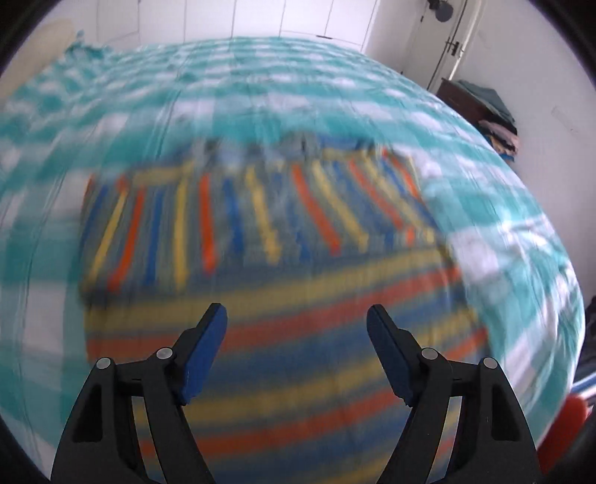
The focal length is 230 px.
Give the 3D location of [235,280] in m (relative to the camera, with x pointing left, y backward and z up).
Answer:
(0.047, -0.178, -0.028)

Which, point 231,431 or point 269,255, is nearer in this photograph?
point 231,431

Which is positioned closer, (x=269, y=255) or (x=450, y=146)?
(x=269, y=255)

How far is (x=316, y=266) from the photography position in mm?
195

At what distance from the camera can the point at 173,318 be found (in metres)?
0.151

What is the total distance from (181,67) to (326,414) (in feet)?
2.797

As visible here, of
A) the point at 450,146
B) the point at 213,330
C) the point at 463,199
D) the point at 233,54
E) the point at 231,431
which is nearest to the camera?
the point at 213,330

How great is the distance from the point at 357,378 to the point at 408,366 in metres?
0.097

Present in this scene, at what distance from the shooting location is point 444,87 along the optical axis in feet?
4.080

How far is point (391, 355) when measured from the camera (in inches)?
3.04

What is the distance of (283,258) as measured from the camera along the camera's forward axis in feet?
0.640

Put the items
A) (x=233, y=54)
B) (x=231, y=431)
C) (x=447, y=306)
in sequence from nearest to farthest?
(x=231, y=431) → (x=447, y=306) → (x=233, y=54)

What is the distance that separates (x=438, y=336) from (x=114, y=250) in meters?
0.311

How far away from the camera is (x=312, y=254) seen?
0.660ft

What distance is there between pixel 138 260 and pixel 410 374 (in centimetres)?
21.1

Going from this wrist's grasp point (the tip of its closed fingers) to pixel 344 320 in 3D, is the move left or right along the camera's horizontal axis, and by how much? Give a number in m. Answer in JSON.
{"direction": "right", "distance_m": 0.039}

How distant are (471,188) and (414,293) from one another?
0.274 meters

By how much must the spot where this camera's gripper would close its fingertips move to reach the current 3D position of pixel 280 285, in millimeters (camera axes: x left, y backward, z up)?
(11, -51, 3)

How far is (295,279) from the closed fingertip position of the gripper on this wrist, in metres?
0.056

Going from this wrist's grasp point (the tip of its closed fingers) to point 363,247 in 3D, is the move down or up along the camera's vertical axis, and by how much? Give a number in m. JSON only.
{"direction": "up", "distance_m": 0.034}

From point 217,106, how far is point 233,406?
0.410 m

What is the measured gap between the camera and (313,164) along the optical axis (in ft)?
0.873

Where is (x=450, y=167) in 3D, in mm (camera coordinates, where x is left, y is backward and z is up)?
(-284, -330, 143)

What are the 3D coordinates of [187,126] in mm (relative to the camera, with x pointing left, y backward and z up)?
(160, -282, 179)

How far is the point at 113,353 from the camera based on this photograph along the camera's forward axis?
0.403 ft

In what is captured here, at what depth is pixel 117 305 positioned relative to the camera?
14.5cm
